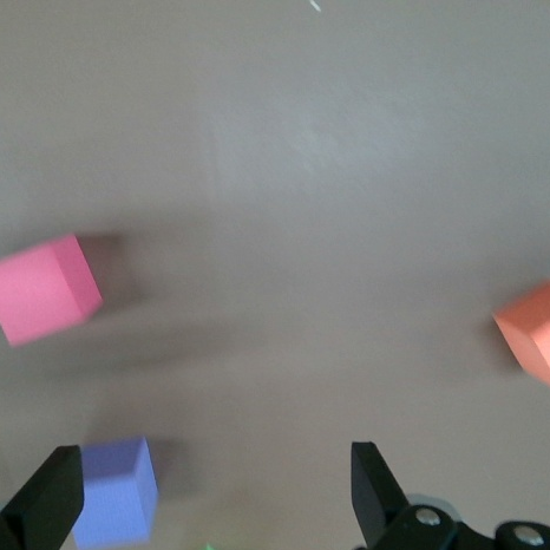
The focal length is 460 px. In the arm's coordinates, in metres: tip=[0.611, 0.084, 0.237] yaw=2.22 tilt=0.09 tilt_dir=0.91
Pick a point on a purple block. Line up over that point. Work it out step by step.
Purple block: at (117, 516)
Going straight down, the gripper lands at: (224, 298)
Offset right in the image ≈ -0.090 m
Offset up in the image ≈ -0.164 m
Image right, in the arm's axes = (cos(yaw), sin(yaw)) = (cos(2.22), sin(2.22)) = (-0.605, 0.797)
Image up, in the arm's axes = (-sin(yaw), cos(yaw)) = (-0.797, -0.605)
Move = offset right × image right + offset up × image up = -0.090 × (-0.605, 0.797) + (-0.164) × (-0.797, -0.605) = (0.185, 0.027) m
Goal = tip + move = (0.611, 0.084) + (0.185, 0.027) = (0.796, 0.111) m
Length of the move = √(0.185² + 0.027²) = 0.187 m
Lined up to begin with (within 0.02 m)? 0.187 ≥ 0.02, so no
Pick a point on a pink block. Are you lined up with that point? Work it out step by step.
Pink block: at (40, 289)
Going straight down, the gripper lands at: (224, 298)
Offset right in the image ≈ -0.131 m
Offset up in the image ≈ 0.024 m
Image right, in the arm's axes = (cos(yaw), sin(yaw)) = (cos(2.22), sin(2.22)) = (-0.605, 0.797)
Image up, in the arm's axes = (-sin(yaw), cos(yaw)) = (-0.797, -0.605)
Move = offset right × image right + offset up × image up = -0.131 × (-0.605, 0.797) + 0.024 × (-0.797, -0.605) = (0.060, -0.119) m
Goal = tip + move = (0.611, 0.084) + (0.060, -0.119) = (0.671, -0.035) m
Length of the move = √(0.060² + (-0.119)²) = 0.133 m
Lined up (within 0.02 m)? 0.133 ≥ 0.02, so no
